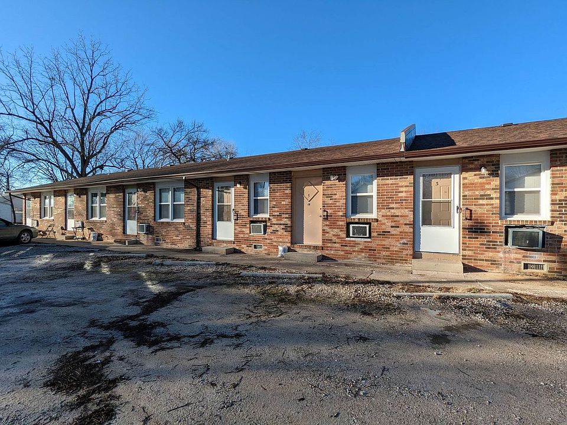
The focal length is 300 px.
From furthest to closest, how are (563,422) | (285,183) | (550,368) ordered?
1. (285,183)
2. (550,368)
3. (563,422)

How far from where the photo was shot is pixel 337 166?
877 centimetres

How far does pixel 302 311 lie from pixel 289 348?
1.23 metres

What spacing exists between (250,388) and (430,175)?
23.0 feet

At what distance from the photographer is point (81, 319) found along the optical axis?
421 centimetres

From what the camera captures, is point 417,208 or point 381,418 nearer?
point 381,418

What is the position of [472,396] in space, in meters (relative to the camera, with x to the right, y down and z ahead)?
(1.51, 1.47, 2.40)

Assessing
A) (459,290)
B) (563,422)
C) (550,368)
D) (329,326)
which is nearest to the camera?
(563,422)

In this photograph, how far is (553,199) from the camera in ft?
21.0

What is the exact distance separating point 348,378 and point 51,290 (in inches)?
233

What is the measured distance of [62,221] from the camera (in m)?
17.1

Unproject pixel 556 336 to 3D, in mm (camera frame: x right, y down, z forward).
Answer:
(3189, 1448, 3525)

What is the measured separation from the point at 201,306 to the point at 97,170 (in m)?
32.9

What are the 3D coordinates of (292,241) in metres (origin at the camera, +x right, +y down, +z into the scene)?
(0.27, 0.93, 9.59)

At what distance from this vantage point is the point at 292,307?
15.2 ft

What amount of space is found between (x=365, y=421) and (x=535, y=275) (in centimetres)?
641

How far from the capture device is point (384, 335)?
357 centimetres

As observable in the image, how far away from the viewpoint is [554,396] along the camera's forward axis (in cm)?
240

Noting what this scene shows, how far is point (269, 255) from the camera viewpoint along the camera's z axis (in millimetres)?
9891

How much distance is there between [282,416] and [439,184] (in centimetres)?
709

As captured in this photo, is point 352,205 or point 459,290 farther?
point 352,205

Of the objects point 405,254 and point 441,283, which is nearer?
point 441,283

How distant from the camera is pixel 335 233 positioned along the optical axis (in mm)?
8820
